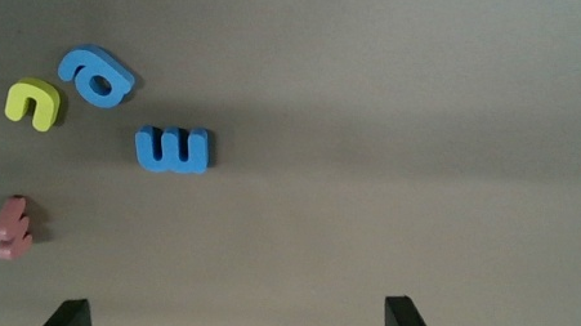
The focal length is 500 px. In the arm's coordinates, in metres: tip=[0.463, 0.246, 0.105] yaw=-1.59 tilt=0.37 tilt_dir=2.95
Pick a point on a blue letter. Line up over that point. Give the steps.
Blue letter: pixel (168, 150)
Spot straight below the gripper: (262, 139)
Offset right in the image ≈ -0.048 m
Offset up in the image ≈ -0.002 m
Image right, in the arm's axes = (cos(yaw), sin(yaw)) = (cos(-1.59), sin(-1.59)) = (-0.019, -1.000)
Image up, in the arm's axes = (-sin(yaw), cos(yaw)) = (1.000, -0.019)
Move = offset right × image right + offset up × image up = -0.048 × (-0.019, -1.000) + (-0.002) × (1.000, -0.019) = (-0.001, 0.048) m
Target = tip + move = (0.463, 0.246) + (-0.001, 0.048) = (0.462, 0.294) m
Length of the move = √((-0.001)² + 0.048²) = 0.048 m
Lined up already (within 0.02 m)? 0.048 ≥ 0.02, so no
